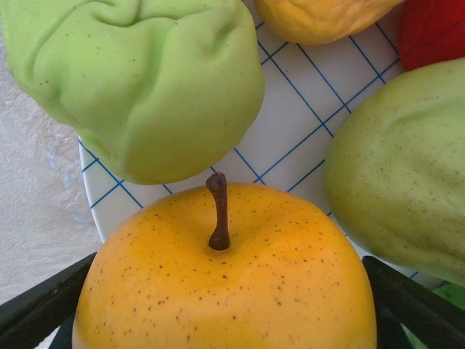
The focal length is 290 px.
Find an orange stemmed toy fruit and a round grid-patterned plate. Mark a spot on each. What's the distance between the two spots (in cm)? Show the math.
Orange stemmed toy fruit: at (224, 283), depth: about 5.8 cm
Round grid-patterned plate: at (305, 95), depth: about 12.0 cm
Offset in the image plane: about 6.4 cm
Depth offset = 12.0 - 5.8 = 6.2 cm
Total distance = sqrt(offset in the image plane^2 + depth offset^2) = sqrt(6.4^2 + 6.2^2) = 8.9 cm
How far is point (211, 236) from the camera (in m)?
0.07
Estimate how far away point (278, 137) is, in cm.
12.0
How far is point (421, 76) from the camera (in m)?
0.08
